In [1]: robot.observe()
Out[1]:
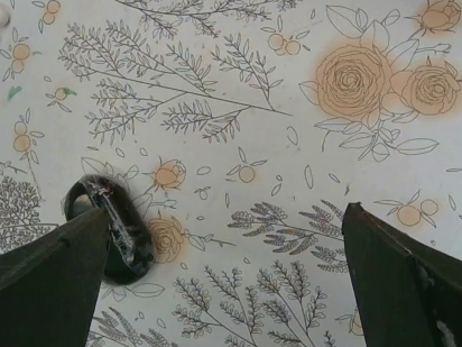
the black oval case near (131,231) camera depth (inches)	9.6
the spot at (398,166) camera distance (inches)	9.2
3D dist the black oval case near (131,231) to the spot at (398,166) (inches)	5.8
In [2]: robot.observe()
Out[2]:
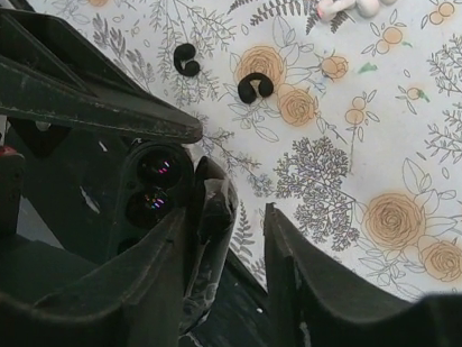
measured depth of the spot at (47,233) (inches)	16.9
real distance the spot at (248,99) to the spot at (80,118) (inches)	8.4
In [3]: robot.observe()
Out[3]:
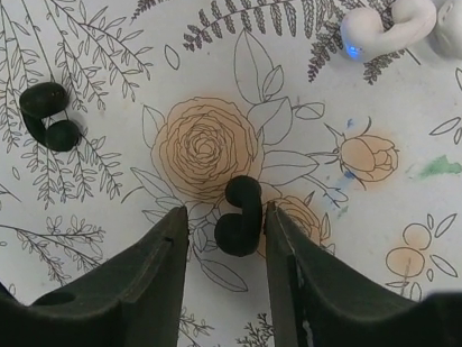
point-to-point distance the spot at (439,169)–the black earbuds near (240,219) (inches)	2.8
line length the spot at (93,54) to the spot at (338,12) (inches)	3.5
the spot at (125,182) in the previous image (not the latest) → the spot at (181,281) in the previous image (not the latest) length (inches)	1.8
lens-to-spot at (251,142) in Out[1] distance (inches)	9.9
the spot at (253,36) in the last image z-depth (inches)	5.9
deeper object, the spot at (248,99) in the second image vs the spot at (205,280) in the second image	spot at (248,99) in the second image
